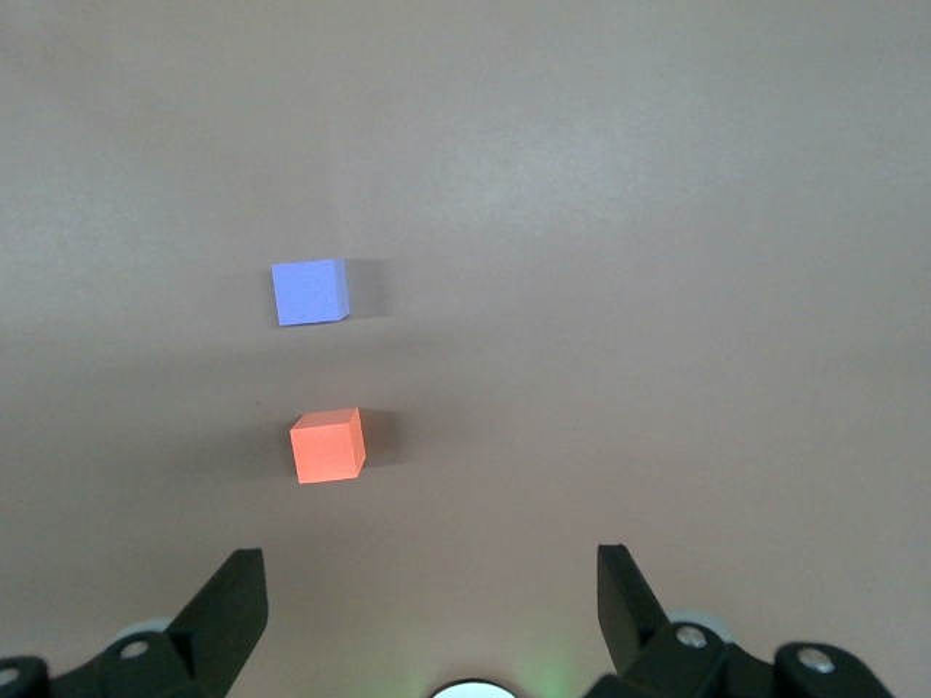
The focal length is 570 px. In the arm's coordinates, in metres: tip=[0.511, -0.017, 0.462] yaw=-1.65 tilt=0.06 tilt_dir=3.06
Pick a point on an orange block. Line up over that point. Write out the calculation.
Orange block: pixel (328, 444)
Where the gripper would land: (454, 333)
Error right in the image ≈ -0.131 m
Error up in the image ≈ -0.104 m
Image right, in the arm's axes = (cos(yaw), sin(yaw)) = (cos(-1.65), sin(-1.65)) = (-0.079, -0.997)
Image up, in the arm's axes = (-sin(yaw), cos(yaw)) = (0.997, -0.079)
Move = error right * image right + error up * image up = -0.131 * (-0.079, -0.997) + (-0.104) * (0.997, -0.079) = (-0.093, 0.139) m
Goal = tip + move = (0.511, -0.017) + (-0.093, 0.139) = (0.418, 0.122) m
Distance to move = sqrt((-0.093)^2 + 0.139^2) = 0.167 m
Lined up before moving (within 0.02 m)? 0.167 >= 0.02, so no
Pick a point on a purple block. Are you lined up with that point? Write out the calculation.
Purple block: pixel (312, 291)
Where the gripper would land: (454, 333)
Error right in the image ≈ -0.138 m
Error up in the image ≈ 0.052 m
Image right, in the arm's axes = (cos(yaw), sin(yaw)) = (cos(-1.65), sin(-1.65)) = (-0.079, -0.997)
Image up, in the arm's axes = (-sin(yaw), cos(yaw)) = (0.997, -0.079)
Move = error right * image right + error up * image up = -0.138 * (-0.079, -0.997) + 0.052 * (0.997, -0.079) = (0.063, 0.133) m
Goal = tip + move = (0.511, -0.017) + (0.063, 0.133) = (0.574, 0.116) m
Distance to move = sqrt(0.063^2 + 0.133^2) = 0.147 m
Lined up (within 0.02 m)? 0.147 >= 0.02, so no
